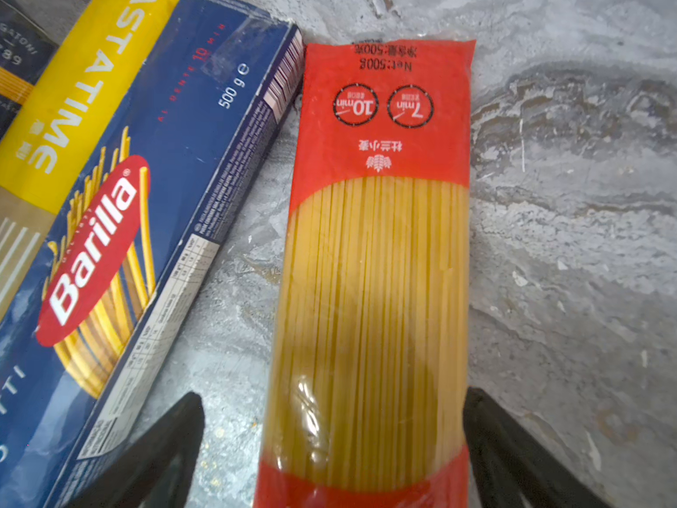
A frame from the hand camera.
If the spaghetti box at pixel (184, 131) were pushed directly toward the centre of the photo, which way would it move in the image, right or left?
Answer:
Right.
If the image is split into two equal columns numbered 0 and 1 from the left, which holds the spaghetti box at pixel (184, 131), column 0 or column 1?
Answer:
Column 0.
